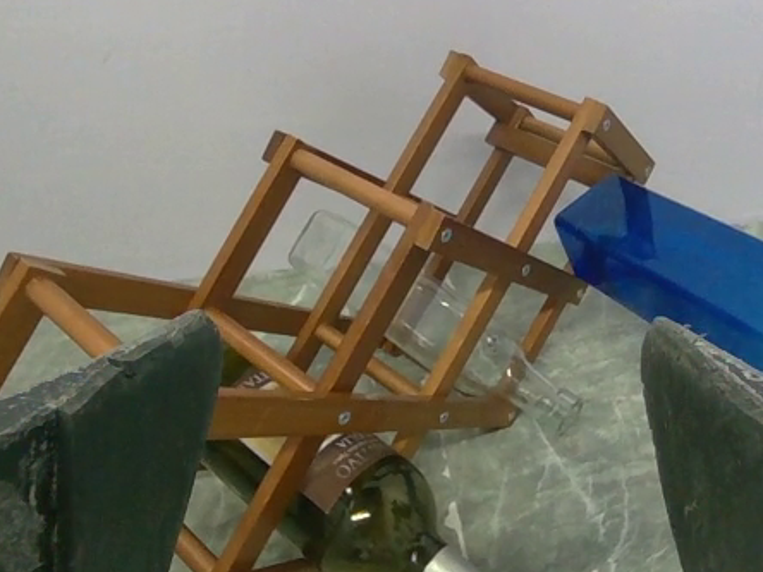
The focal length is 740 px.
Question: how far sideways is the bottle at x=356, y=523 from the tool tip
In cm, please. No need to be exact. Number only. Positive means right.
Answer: -5

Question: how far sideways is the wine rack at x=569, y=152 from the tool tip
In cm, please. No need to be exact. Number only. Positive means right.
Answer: +7

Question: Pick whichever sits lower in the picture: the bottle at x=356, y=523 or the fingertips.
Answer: the bottle at x=356, y=523

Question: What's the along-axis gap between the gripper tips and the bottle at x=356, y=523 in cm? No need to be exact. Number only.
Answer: 5

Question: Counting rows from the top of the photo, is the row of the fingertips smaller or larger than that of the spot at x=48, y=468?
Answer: smaller

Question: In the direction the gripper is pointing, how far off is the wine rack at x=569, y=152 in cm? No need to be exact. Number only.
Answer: 25

